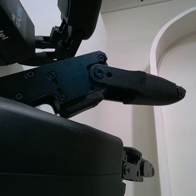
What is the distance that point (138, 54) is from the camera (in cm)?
116.2

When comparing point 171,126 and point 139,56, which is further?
point 139,56

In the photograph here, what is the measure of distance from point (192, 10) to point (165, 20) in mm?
267

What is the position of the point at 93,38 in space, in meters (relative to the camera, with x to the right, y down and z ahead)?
(-0.019, -0.261, 0.707)

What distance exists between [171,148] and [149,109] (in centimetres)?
26.3

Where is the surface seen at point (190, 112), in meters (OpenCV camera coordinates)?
(0.494, 0.075, 0.812)

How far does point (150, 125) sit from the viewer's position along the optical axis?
2.950 feet

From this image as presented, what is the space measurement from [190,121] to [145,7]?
1.135 m

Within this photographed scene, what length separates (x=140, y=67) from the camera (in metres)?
1.103

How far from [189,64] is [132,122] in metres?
0.521

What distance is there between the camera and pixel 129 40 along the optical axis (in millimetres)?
1254

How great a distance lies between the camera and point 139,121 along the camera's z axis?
3.052 ft

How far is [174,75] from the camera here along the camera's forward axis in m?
0.974

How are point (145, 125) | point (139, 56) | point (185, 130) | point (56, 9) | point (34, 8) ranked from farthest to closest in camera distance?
point (139, 56) → point (145, 125) → point (185, 130) → point (56, 9) → point (34, 8)

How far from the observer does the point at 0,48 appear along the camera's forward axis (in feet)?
0.736

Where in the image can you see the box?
(1,32)

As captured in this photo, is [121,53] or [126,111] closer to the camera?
[126,111]

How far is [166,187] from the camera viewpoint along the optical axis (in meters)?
0.564
